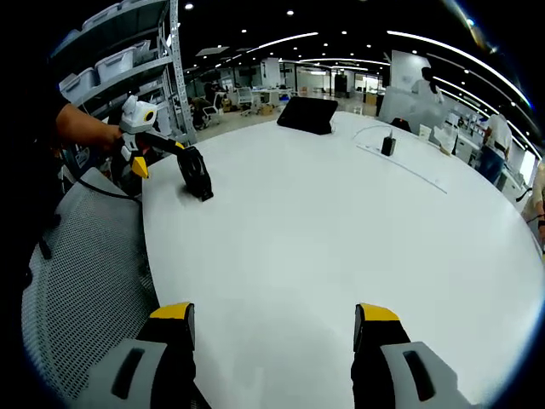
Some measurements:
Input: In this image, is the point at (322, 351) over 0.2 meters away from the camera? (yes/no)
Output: no
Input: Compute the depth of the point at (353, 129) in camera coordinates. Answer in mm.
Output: 601 millimeters
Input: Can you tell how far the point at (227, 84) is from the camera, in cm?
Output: 416.4 centimeters
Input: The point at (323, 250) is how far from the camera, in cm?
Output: 21.8 centimeters
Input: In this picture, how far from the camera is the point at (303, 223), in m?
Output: 0.254 meters
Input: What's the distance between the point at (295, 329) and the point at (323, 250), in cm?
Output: 10.4 centimeters
